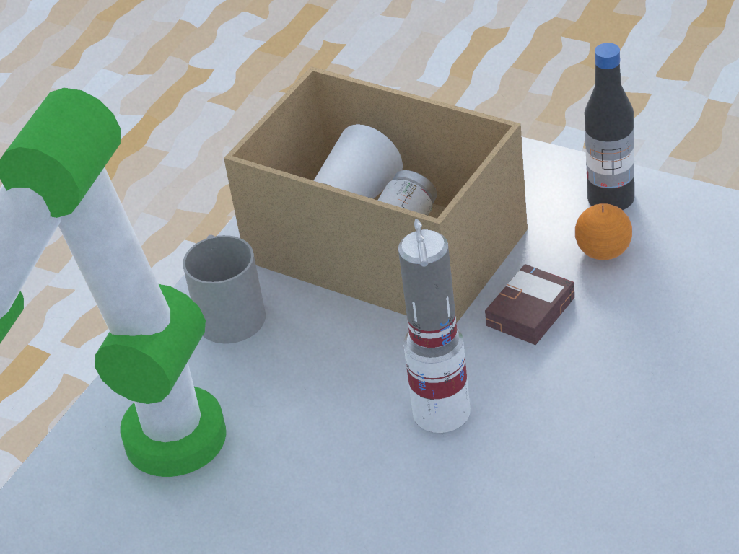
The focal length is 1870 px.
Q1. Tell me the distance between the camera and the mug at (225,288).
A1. 2.20 m

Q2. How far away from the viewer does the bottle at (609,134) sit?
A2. 2.28 m

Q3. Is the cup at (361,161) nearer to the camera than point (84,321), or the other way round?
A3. the cup at (361,161)

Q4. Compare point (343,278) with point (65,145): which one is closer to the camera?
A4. point (65,145)

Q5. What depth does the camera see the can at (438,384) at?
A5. 2.06 m

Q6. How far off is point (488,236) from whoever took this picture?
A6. 2.26 m

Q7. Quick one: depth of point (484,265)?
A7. 2.27 m

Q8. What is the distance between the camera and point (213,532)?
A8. 2.05 m

